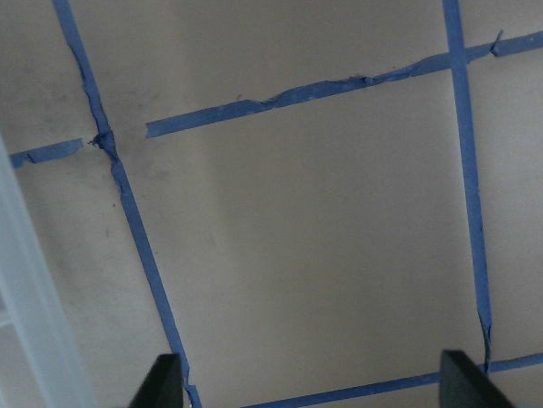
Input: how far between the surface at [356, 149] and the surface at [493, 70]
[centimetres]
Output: About 10.0 centimeters.
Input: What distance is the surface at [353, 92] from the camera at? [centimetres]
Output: About 27.8 centimeters.
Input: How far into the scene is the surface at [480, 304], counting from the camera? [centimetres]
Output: About 31.8 centimeters.
